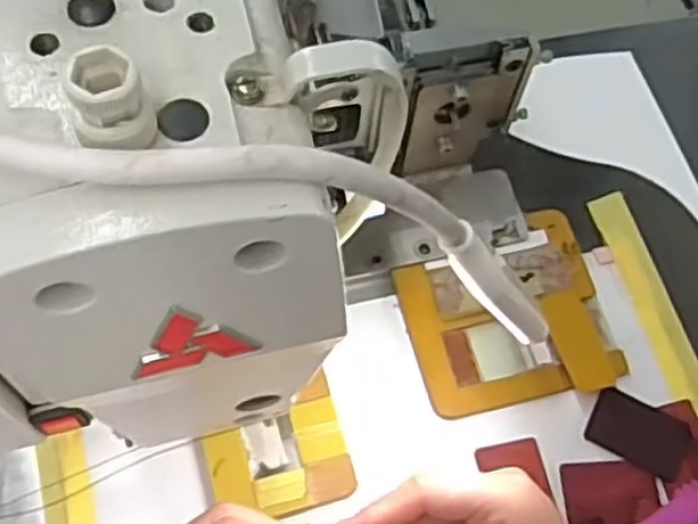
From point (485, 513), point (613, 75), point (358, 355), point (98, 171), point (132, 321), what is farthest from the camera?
point (613, 75)

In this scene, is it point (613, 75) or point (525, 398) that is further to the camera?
point (613, 75)

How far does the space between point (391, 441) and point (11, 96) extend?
0.287 m

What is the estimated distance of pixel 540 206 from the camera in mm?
507

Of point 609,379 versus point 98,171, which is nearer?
point 98,171

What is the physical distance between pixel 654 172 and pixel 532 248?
0.112 metres

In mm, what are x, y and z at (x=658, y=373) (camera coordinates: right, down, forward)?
(175, 63, 462)

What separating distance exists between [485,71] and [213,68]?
0.807ft

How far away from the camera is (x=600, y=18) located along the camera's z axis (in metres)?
0.600

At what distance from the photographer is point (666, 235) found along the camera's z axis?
50.5 centimetres

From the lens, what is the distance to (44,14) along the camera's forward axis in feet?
0.734

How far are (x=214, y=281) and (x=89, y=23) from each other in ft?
0.255

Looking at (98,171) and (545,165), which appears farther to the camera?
(545,165)

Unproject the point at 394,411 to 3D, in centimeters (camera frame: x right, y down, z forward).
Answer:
(2.5, 8.1, 44.5)

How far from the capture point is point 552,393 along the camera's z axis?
0.449m

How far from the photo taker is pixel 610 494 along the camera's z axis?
0.434 meters

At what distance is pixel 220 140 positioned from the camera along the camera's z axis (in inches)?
8.21

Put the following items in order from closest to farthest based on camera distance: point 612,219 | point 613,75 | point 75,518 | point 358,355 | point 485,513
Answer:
point 485,513, point 75,518, point 358,355, point 612,219, point 613,75

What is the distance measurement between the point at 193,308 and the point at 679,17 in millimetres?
499

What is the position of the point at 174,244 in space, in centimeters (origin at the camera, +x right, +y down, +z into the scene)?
(-4.4, -0.4, 20.7)

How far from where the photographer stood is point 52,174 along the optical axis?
0.193 meters

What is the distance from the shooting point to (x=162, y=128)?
0.210m
